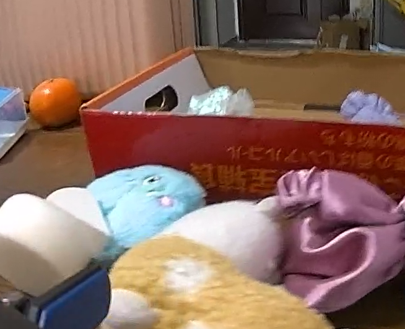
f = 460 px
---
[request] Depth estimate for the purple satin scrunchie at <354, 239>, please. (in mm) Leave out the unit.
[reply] 204
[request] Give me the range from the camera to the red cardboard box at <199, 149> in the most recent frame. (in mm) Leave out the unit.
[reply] 318
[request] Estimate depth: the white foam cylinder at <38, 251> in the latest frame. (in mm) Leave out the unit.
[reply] 224
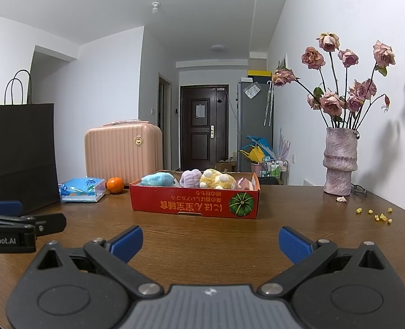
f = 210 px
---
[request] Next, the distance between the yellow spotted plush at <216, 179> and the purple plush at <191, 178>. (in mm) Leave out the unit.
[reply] 83
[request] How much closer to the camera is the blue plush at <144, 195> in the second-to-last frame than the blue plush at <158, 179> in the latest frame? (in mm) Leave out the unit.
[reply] 266
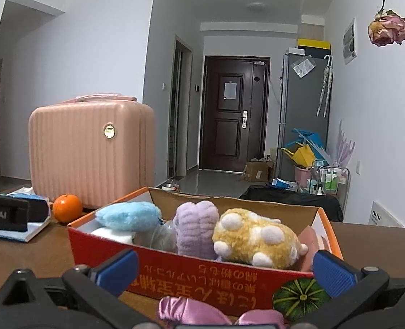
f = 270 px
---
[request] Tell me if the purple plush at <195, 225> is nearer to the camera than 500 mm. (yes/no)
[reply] Yes
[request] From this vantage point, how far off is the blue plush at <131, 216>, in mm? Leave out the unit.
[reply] 323
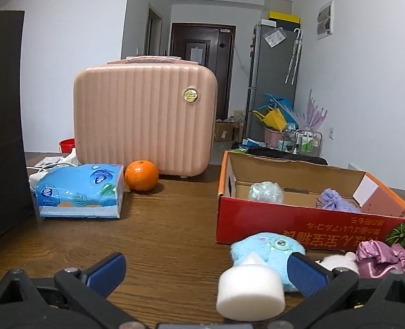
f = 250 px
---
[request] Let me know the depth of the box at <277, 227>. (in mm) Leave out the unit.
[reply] 308
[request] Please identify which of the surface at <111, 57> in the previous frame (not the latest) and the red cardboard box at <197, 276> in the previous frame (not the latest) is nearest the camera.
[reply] red cardboard box at <197, 276> in the previous frame (not the latest)
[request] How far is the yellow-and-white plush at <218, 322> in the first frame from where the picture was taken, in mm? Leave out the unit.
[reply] 158
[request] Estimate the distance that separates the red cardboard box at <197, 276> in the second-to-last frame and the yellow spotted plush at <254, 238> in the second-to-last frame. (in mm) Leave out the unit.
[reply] 72
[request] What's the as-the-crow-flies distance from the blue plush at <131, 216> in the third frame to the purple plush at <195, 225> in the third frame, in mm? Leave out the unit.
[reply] 82
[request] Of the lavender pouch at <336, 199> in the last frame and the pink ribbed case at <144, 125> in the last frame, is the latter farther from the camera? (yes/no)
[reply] Yes
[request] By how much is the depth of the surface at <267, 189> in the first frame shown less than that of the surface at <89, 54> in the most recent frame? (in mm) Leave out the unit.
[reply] 2145
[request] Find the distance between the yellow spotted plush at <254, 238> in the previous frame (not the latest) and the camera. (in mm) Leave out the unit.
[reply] 268
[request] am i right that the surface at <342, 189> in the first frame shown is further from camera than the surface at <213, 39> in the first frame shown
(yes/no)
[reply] No
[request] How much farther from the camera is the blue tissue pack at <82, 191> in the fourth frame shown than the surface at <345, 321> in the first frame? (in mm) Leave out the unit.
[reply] 127
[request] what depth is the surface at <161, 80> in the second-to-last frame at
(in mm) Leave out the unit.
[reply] 3196
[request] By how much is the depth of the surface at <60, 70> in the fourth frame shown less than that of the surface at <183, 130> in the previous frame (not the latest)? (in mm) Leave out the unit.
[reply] 1546
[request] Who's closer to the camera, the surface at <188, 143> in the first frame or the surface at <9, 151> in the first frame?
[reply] surface at <188, 143> in the first frame
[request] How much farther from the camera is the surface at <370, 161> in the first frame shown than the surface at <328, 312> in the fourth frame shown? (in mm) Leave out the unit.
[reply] 215
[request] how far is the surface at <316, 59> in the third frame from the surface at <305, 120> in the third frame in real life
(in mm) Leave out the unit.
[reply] 726
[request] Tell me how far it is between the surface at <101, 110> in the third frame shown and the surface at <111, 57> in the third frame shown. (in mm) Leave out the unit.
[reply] 2674
